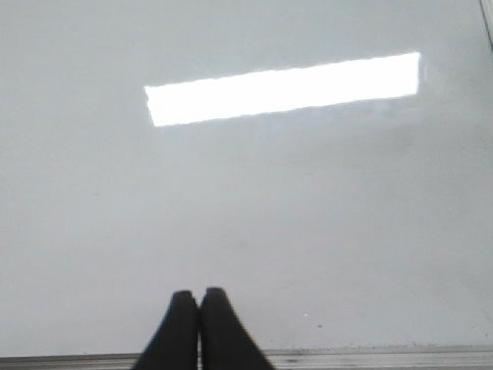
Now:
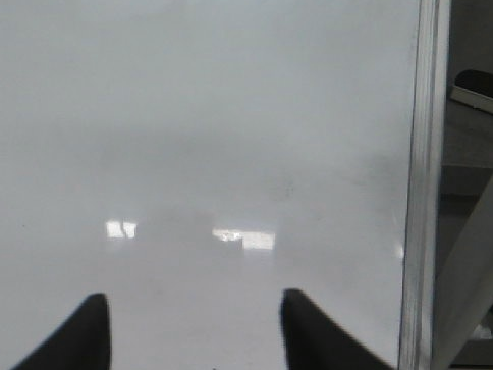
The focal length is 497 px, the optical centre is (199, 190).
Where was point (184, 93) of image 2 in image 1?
[242, 51]
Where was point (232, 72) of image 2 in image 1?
[287, 25]
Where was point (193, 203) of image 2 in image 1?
[266, 149]
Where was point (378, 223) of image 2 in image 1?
[480, 139]
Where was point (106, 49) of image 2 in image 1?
[165, 28]
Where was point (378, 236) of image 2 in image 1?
[484, 153]
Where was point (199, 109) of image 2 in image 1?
[259, 62]
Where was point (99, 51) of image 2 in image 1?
[159, 31]
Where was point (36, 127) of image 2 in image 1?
[106, 104]
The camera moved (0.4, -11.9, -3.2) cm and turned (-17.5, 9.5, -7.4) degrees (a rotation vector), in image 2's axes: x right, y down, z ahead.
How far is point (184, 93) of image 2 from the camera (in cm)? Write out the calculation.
In image 1: (242, 51)
Lens distortion: small
With the camera's turn undone = (242, 51) rotated by (17.5, -9.5, 7.4) degrees = (190, -131)
Disparity in y = -131 − 93 = -224 px
Pixels from centre = -131 − 190 = -321 px
Depth = (focal length × move down − pixels from centre × move ahead) ÷ disparity = (497 × (-11.9) − (-321) × (-3.2)) ÷ (-224) = (-5914.3 − 1027.2) ÷ (-224) = -6941.5 ÷ (-224) = 31.0 cm
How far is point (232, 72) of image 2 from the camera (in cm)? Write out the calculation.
In image 1: (287, 25)
Lens distortion: small
With the camera's turn undone = (287, 25) rotated by (17.5, -9.5, 7.4) degrees = (245, -153)
Disparity in y = -153 − 72 = -225 px
Pixels from centre = -153 − 190 = -343 px
Depth = (focal length × move down − pixels from centre × move ahead) ÷ disparity = (497 × (-11.9) − (-343) × (-3.2)) ÷ (-225) = (-5914.3 − 1097.6) ÷ (-225) = -7011.9 ÷ (-225) = 31.2 cm
